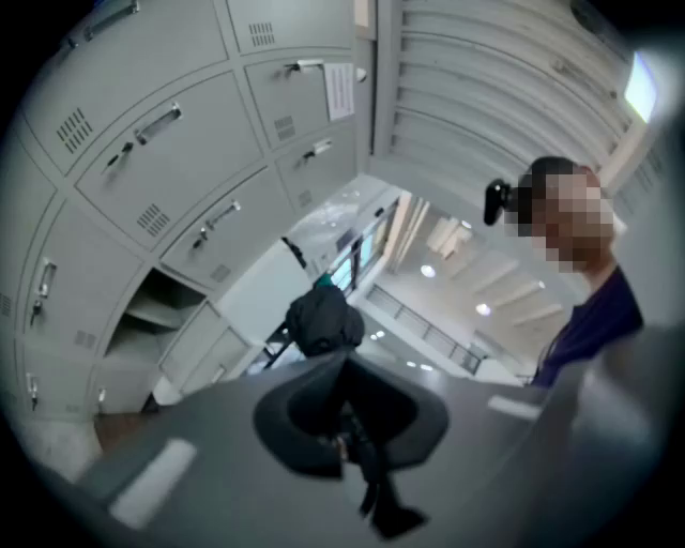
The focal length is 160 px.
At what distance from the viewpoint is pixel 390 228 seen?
490.9cm

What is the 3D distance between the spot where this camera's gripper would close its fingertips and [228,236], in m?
0.536

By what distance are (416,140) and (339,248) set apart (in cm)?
157.8

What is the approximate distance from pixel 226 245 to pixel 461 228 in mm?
4965

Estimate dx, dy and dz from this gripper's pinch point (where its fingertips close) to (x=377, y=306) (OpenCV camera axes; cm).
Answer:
(122.2, 121.4, 593.6)

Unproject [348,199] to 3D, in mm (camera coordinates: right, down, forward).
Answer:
(22, -508, 1045)

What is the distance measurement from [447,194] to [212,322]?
1.818 m

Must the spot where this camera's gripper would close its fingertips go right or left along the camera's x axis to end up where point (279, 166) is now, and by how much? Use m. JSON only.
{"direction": "left", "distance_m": 0.222}

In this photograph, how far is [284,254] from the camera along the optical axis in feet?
2.162

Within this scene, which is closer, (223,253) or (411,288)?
(223,253)

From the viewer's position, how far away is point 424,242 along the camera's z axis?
502.2 cm

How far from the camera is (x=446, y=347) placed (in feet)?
16.851

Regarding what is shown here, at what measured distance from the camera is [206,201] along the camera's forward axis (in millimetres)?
333

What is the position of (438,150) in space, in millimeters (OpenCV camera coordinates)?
(845, -1123, 1132)

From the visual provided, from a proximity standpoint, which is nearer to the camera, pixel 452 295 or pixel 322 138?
pixel 322 138

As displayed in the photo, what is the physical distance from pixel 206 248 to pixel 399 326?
618.6 centimetres

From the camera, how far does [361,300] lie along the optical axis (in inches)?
240.53

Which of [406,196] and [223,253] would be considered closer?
[223,253]

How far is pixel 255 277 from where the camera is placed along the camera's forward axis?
59.2 centimetres

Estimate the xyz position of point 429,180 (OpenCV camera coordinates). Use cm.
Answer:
(76.2, -84.5, 124.0)

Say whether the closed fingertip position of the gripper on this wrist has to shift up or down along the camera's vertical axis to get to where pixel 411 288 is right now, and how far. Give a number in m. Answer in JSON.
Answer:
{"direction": "down", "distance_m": 0.527}

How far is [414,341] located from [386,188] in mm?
5308

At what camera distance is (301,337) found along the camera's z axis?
0.184 m

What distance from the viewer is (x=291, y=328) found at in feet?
0.642

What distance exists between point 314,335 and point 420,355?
6.525m

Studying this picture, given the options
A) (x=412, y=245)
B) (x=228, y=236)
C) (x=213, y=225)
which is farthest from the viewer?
(x=412, y=245)

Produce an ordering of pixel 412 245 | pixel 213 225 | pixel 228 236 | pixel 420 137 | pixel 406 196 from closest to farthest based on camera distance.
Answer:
pixel 213 225 < pixel 228 236 < pixel 420 137 < pixel 406 196 < pixel 412 245
